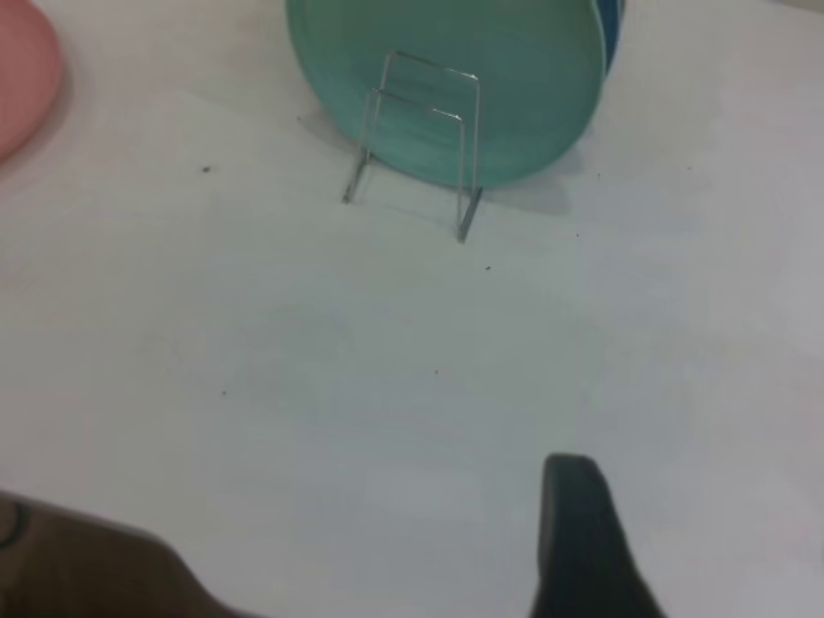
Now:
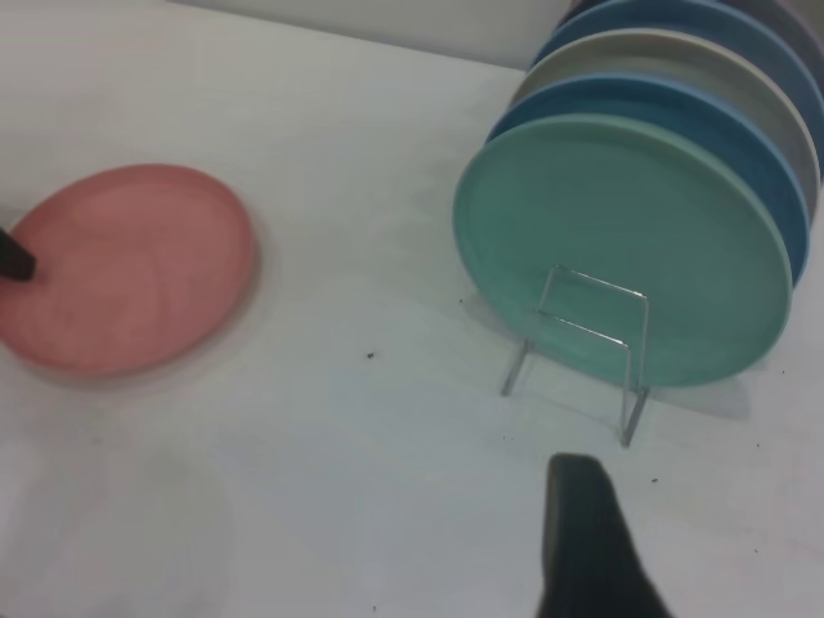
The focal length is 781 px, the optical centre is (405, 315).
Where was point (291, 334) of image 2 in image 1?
[118, 151]
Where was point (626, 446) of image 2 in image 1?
[462, 240]
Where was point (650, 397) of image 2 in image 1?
[483, 198]
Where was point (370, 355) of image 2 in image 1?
[203, 169]
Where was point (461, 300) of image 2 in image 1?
[299, 118]
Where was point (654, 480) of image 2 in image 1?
[488, 268]
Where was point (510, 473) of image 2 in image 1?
[354, 270]
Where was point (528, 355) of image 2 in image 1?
[368, 167]
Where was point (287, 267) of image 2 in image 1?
[109, 87]
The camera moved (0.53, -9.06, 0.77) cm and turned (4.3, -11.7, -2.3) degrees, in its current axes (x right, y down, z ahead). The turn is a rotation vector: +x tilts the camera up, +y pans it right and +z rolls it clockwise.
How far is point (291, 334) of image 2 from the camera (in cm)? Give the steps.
In image 1: (118, 151)
Lens distortion: small
Without the rotation = (118, 151) rotated by (-4.3, 11.7, 2.3) degrees = (296, 211)
Shift in y = 211 - 334 = -123 px
Pixels from centre = 211 - 315 = -104 px
Depth = (focal length * move down - pixels from centre * move ahead) / shift = (781 * (-9.06) - (-104) * 0.77) / (-123) = (-7075.86 - (-80.08)) / (-123) = -6995.78 / (-123) = 56.9 cm
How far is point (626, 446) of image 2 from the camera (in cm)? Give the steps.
In image 1: (462, 240)
Lens distortion: small
Without the rotation = (462, 240) rotated by (-4.3, 11.7, 2.3) degrees = (628, 303)
Shift in y = 303 - 446 = -143 px
Pixels from centre = 303 - 315 = -12 px
Depth = (focal length * move down - pixels from centre * move ahead) / shift = (781 * (-9.06) - (-12) * 0.77) / (-143) = (-7075.86 - (-9.24)) / (-143) = -7066.62 / (-143) = 49.4 cm
